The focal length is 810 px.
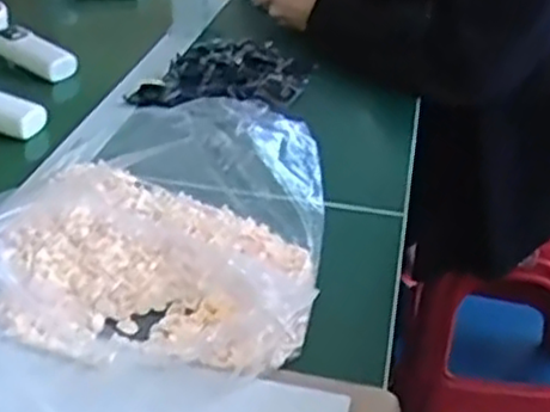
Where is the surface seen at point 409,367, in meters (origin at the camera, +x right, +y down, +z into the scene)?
(0.224, 0.269, 1.335)

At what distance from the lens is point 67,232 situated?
0.602 meters

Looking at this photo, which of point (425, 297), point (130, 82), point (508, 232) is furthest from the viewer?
point (425, 297)

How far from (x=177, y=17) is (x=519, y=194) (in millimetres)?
532

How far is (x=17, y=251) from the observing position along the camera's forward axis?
0.592 meters

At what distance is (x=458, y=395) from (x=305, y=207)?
0.806 metres

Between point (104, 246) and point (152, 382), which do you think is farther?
point (104, 246)

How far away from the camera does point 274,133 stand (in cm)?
66.2

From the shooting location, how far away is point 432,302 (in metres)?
1.282

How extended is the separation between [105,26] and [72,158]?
585 millimetres

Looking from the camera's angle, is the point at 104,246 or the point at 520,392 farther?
the point at 520,392

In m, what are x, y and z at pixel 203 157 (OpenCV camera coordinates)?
(-0.059, -0.041, 0.678)

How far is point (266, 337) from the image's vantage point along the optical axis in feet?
1.763

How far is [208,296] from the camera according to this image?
1.887 feet

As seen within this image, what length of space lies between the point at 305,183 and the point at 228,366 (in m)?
0.189

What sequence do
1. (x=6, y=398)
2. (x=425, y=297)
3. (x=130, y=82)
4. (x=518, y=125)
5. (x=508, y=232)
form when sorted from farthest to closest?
(x=425, y=297) > (x=508, y=232) > (x=518, y=125) > (x=130, y=82) > (x=6, y=398)

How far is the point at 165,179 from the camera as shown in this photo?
713 mm

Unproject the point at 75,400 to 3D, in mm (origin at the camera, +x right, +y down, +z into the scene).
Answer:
(-118, 116, 493)

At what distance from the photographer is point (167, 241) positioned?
612mm

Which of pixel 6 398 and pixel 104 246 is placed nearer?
pixel 6 398

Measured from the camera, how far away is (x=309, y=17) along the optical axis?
3.473 feet

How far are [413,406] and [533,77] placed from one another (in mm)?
617

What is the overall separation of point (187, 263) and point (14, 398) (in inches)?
6.16
